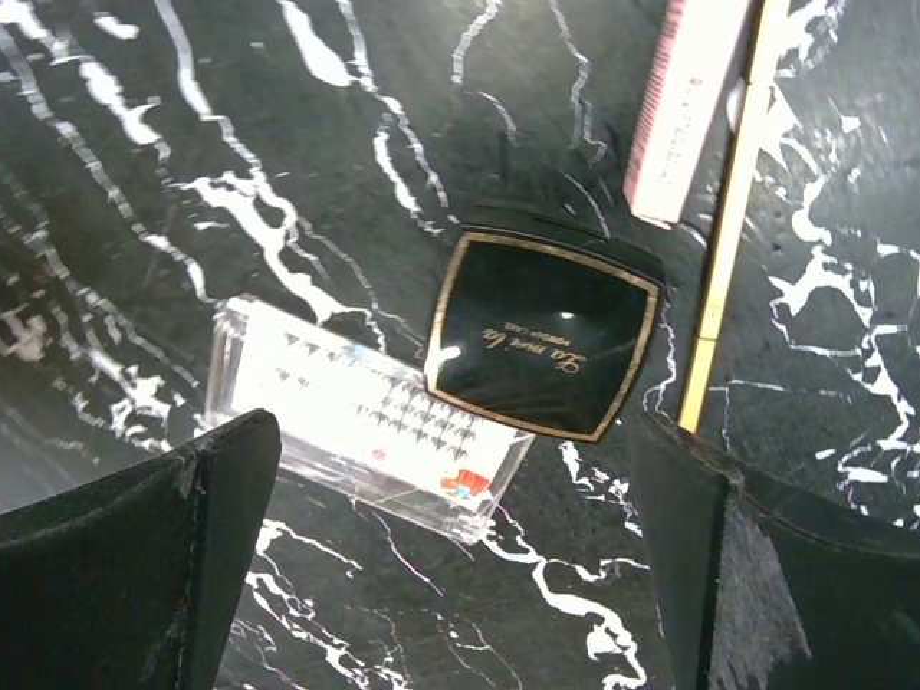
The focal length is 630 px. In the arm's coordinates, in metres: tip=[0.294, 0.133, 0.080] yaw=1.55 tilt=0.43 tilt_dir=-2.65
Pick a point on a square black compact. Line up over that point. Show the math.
Square black compact: pixel (544, 334)
Going straight down, the gripper lands at: (490, 333)
Offset right in the image ≈ 0.017 m
Offset up in the image ≈ 0.001 m
Image right, in the arm's axes = (cos(yaw), sin(yaw)) = (cos(1.55), sin(1.55)) = (0.021, 1.000)
Image up, in the arm's axes = (-sin(yaw), cos(yaw)) = (-1.000, 0.021)
Move = offset right · image right + offset up · image up = 0.017 · (0.021, 1.000) + 0.001 · (-1.000, 0.021) = (-0.001, 0.017) m
Target = tip + move = (0.294, 0.133) + (-0.001, 0.017) = (0.293, 0.150) m
Distance to move = √((-0.001)² + 0.017²) = 0.017 m
Lined up to begin with (within 0.02 m)? 0.017 < 0.02, so yes
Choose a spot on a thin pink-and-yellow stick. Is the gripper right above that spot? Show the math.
Thin pink-and-yellow stick: pixel (732, 216)
Going straight down, the gripper lands at: (490, 333)
Offset right in the image ≈ 0.066 m
Offset up in the image ≈ 0.036 m
Image right, in the arm's axes = (cos(yaw), sin(yaw)) = (cos(1.55), sin(1.55)) = (0.021, 1.000)
Image up, in the arm's axes = (-sin(yaw), cos(yaw)) = (-1.000, 0.021)
Move = offset right · image right + offset up · image up = 0.066 · (0.021, 1.000) + 0.036 · (-1.000, 0.021) = (-0.035, 0.067) m
Target = tip + move = (0.294, 0.133) + (-0.035, 0.067) = (0.259, 0.200) m
Distance to move = √((-0.035)² + 0.067²) = 0.076 m
Lined up (within 0.02 m)? 0.076 ≥ 0.02, so no
